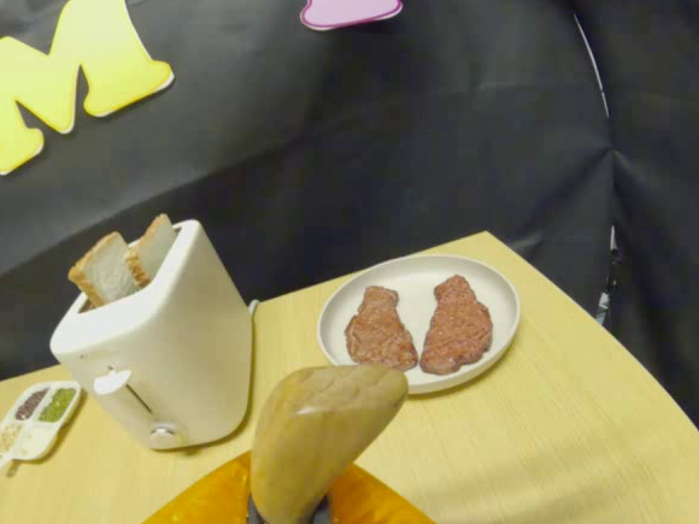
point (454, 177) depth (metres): 0.641
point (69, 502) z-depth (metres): 0.241
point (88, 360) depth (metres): 0.237
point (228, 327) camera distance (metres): 0.363
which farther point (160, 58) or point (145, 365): point (160, 58)
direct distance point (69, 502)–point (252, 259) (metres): 0.487
